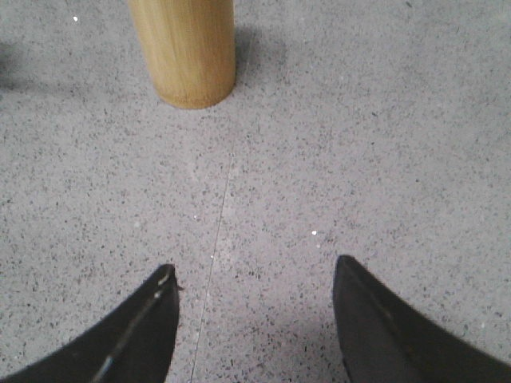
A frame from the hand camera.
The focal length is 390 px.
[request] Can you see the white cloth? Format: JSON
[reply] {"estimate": false}
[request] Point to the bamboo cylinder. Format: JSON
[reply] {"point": [184, 49]}
